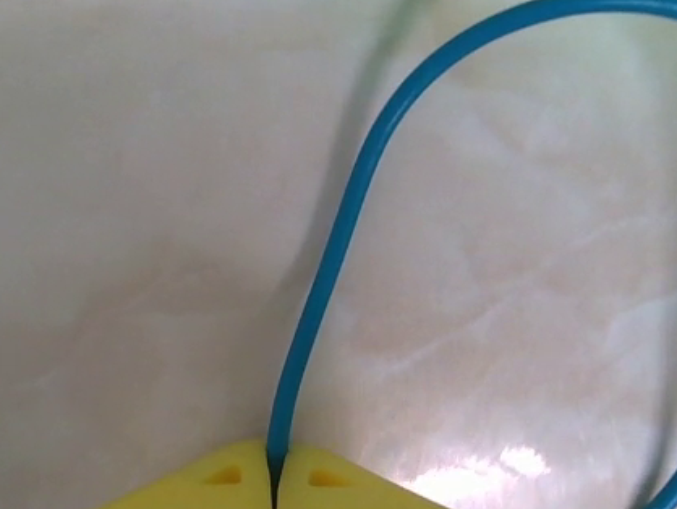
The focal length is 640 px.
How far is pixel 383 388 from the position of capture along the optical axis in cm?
9.6

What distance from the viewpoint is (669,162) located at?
3.97 inches

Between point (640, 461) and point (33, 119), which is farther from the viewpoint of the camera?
point (640, 461)

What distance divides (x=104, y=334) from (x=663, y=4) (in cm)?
9.0

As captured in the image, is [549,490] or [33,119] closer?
[33,119]

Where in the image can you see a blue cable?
(345,201)

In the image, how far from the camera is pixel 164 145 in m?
0.084

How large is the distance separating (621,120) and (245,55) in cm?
5.6

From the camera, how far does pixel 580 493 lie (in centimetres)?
10.6

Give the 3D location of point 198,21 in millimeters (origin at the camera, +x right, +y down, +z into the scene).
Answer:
(-19, -31, 83)

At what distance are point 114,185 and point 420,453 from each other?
60mm

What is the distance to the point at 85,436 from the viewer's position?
0.087 metres

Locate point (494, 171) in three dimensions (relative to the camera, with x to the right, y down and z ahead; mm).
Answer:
(22, -12, 95)

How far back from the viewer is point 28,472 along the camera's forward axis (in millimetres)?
86

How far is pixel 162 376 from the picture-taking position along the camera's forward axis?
88 millimetres

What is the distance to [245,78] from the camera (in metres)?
0.085

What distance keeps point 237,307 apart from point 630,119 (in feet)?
0.211
